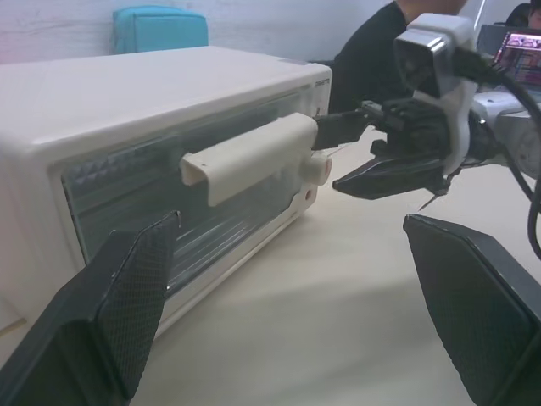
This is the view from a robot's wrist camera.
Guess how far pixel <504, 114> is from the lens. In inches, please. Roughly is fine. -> Depth: 10 in.
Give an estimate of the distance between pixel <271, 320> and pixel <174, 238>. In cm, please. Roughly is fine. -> 21 cm or so.
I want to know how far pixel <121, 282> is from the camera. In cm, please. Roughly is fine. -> Approximately 6 cm.
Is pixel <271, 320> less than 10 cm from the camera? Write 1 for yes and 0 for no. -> 0
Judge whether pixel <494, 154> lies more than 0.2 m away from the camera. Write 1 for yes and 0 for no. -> 1
